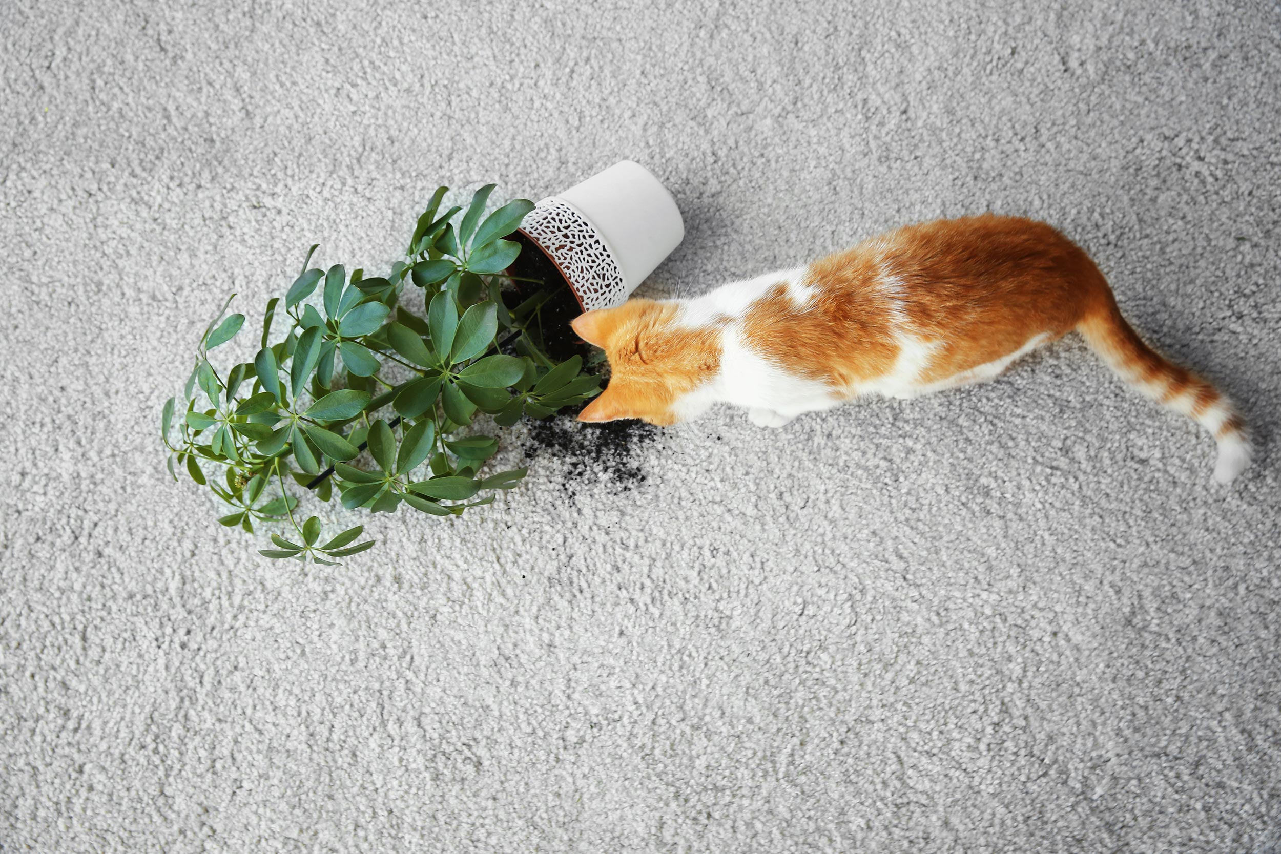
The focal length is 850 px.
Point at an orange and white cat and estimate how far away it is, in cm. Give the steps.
Pixel: (885, 332)
Edges: (583, 337), (1208, 383)
Span in pixels = √((1208 − 583)² + (383 − 337)²) = 627 px
Actual span ≈ 47.2 cm
Depth = focal length × actual span / span in pixels = 850 × 47.2 / 627 = 64.0 cm
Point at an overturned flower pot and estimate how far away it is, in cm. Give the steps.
Pixel: (601, 234)
Edges: (513, 272), (675, 203)
Span in pixels = √((675 − 513)² + (272 − 203)²) = 176 px
Actual span ≈ 15.2 cm
Depth = focal length × actual span / span in pixels = 850 × 15.2 / 176 = 73.4 cm
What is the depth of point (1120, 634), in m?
0.739
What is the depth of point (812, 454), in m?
0.774
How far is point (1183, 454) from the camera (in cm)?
74.3
